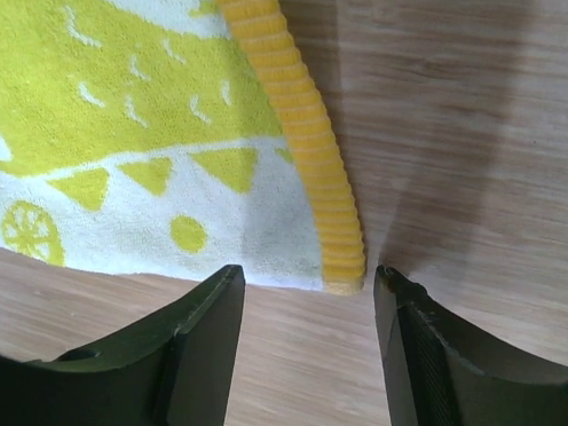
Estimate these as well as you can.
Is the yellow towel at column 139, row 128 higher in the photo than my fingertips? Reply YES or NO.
YES.
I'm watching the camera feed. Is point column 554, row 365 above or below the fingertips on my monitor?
Below.
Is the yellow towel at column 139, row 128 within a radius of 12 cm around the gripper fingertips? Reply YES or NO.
YES.
